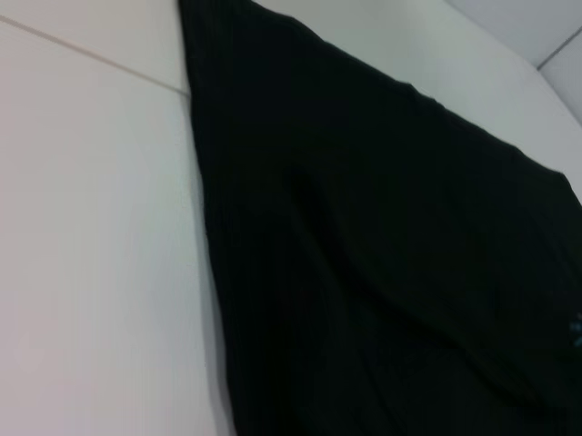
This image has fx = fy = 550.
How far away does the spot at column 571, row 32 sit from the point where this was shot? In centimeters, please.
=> 103.8
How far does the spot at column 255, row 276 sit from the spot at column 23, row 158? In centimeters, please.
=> 10.4
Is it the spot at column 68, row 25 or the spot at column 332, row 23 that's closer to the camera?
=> spot at column 68, row 25
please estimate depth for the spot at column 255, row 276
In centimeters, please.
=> 24.1
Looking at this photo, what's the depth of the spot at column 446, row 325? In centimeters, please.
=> 31.9
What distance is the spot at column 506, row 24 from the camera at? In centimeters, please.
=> 100.1
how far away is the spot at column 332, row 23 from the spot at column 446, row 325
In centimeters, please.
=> 33.5
